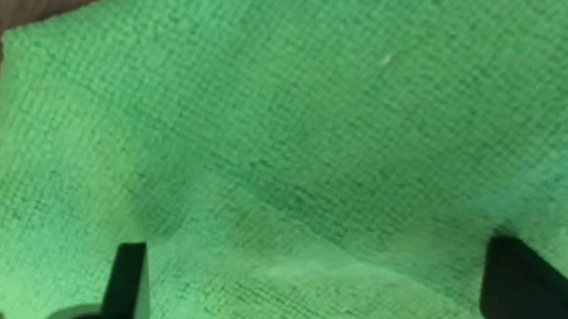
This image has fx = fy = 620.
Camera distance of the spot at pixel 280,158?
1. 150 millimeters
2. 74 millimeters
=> 1
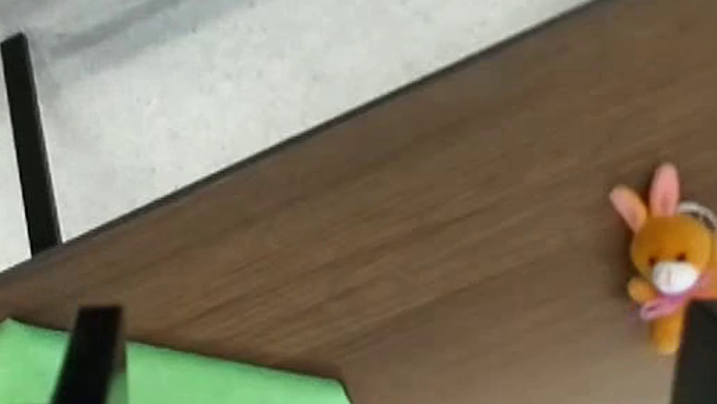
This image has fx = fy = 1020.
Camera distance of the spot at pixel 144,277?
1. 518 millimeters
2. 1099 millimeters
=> 1
